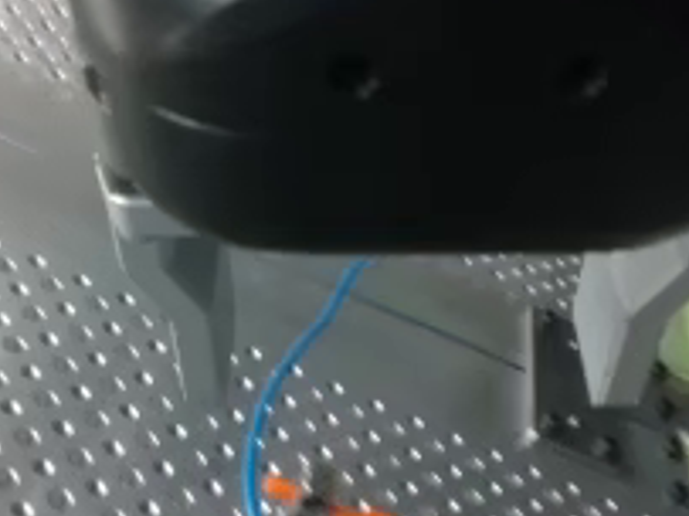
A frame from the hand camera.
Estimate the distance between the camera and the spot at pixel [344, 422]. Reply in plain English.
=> By my estimate, the spot at pixel [344, 422] is 445 millimeters from the camera.
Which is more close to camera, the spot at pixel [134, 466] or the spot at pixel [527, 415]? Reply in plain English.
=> The spot at pixel [134, 466] and the spot at pixel [527, 415] differ in depth, and the closer of them is the spot at pixel [134, 466].
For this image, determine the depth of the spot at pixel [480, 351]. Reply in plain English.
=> Relative to the camera, the spot at pixel [480, 351] sits at a depth of 526 millimeters.
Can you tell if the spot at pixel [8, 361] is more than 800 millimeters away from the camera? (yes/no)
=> No.
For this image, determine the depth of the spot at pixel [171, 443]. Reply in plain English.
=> By my estimate, the spot at pixel [171, 443] is 397 millimeters from the camera.
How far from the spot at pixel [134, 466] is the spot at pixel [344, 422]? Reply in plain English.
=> Straight-line distance, the spot at pixel [344, 422] to the spot at pixel [134, 466]: 101 millimeters.
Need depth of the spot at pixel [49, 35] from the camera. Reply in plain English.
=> The camera sees the spot at pixel [49, 35] at a depth of 572 millimeters.
